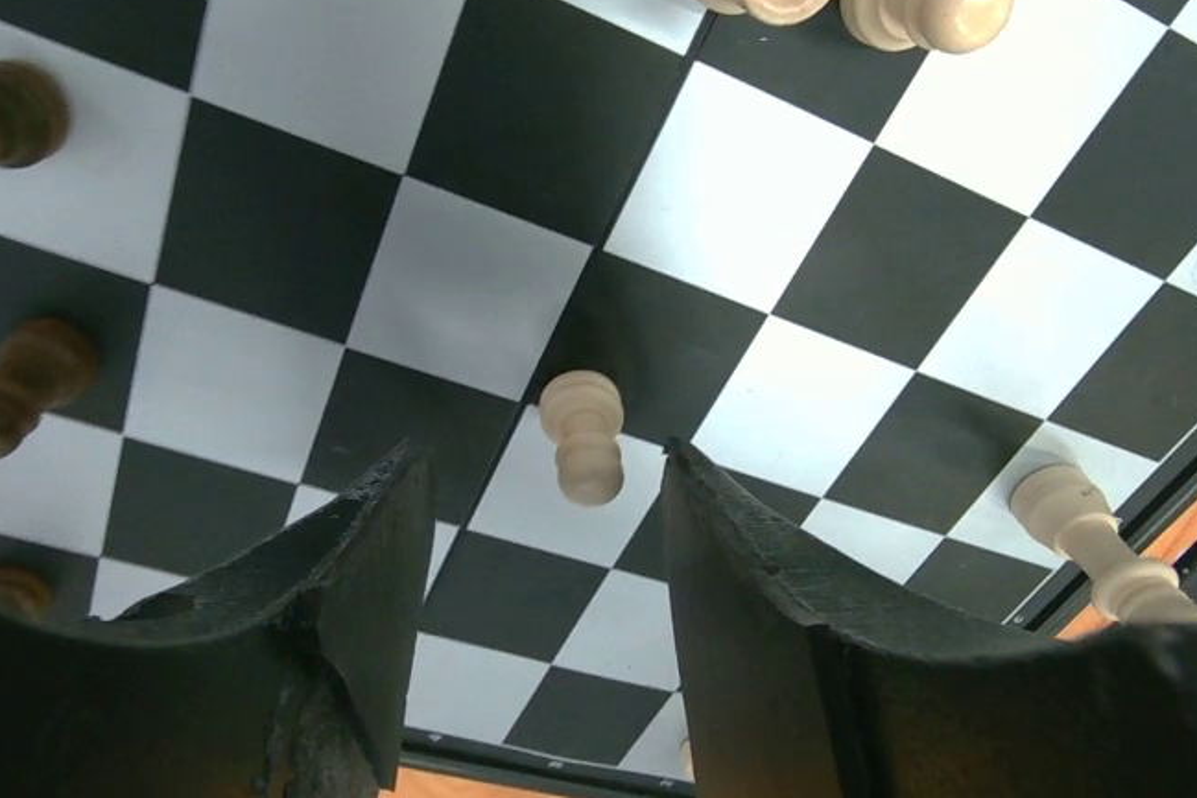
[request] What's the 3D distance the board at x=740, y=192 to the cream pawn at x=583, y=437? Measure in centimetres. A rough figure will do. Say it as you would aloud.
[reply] Five centimetres.
